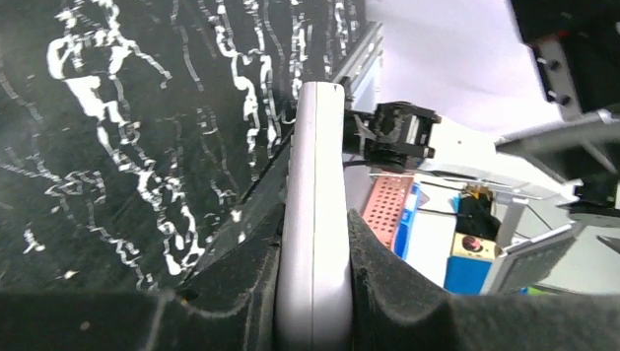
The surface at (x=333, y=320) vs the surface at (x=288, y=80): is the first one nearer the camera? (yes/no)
yes
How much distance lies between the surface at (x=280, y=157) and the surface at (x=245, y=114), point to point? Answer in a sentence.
It comes to 9.9cm.
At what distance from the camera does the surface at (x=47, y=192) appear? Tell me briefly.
Roughly 23.0cm.
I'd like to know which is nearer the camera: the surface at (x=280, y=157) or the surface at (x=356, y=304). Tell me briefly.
The surface at (x=356, y=304).
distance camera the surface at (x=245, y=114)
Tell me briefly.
40.5cm, roughly.
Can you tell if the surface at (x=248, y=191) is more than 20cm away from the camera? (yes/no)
yes
